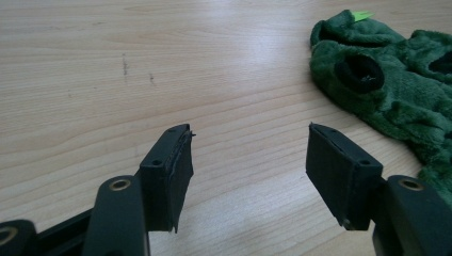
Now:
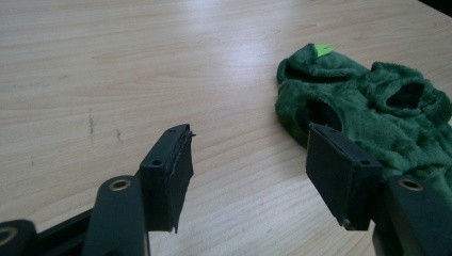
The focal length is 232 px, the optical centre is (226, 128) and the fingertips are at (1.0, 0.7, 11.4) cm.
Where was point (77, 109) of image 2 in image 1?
[111, 52]
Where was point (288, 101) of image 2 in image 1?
[324, 58]
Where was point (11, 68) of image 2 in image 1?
[47, 12]
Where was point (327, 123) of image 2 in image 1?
[370, 74]
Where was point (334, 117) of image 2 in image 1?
[376, 69]
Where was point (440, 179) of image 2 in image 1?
out of view
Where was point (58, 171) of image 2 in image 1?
[93, 104]
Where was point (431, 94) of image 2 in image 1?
out of view
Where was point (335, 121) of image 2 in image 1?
[378, 73]
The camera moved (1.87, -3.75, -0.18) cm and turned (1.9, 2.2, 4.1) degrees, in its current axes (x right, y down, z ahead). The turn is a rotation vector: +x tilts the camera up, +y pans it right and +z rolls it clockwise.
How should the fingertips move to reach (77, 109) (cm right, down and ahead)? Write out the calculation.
Match in image 1: (111, 52)
Lens distortion: small
Without the rotation = (111, 52) rotated by (-1.9, -2.2, -4.1) degrees = (96, 68)
Disparity in y = 68 - 109 = -41 px
Pixels from centre = 68 - 128 = -60 px
Depth = (focal length * move down - pixels from centre * move ahead) / disparity = (232 * (-3.75) - (-60) * (-0.18)) / (-41) = (-870 - 10.8) / (-41) = -880.8 / (-41) = 21.5 cm
Right of the camera = (x - centre x) * depth / focal length = (77 - 226) * 21.5 / 232 = -13.8 cm
Down from the camera = (y - centre y) * depth / focal length = (109 - 128) * 21.5 / 232 = -1.8 cm
Offset = (right, down, depth) - fingertips = (-13.8, -1.8, 21.5) - (1.0, 0.7, 11.4) = (-14.8, -2.5, 10.1) cm
Between the fingers? no
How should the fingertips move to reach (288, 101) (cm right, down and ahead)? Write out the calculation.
Match in image 1: (324, 58)
Lens distortion: small
Without the rotation = (324, 58) rotated by (-1.9, -2.2, -4.1) degrees = (308, 61)
Disparity in y = 61 - 101 = -40 px
Pixels from centre = 61 - 128 = -67 px
Depth = (focal length * move down - pixels from centre * move ahead) / disparity = (232 * (-3.75) - (-67) * (-0.18)) / (-40) = (-870 - 12.06) / (-40) = -882.06 / (-40) = 22.1 cm
Right of the camera = (x - centre x) * depth / focal length = (288 - 226) * 22.1 / 232 = 5.9 cm
Down from the camera = (y - centre y) * depth / focal length = (101 - 128) * 22.1 / 232 = -2.6 cm
Offset = (right, down, depth) - fingertips = (5.9, -2.6, 22.1) - (1.0, 0.7, 11.4) = (4.9, -3.3, 10.7) cm
Between the fingers? no
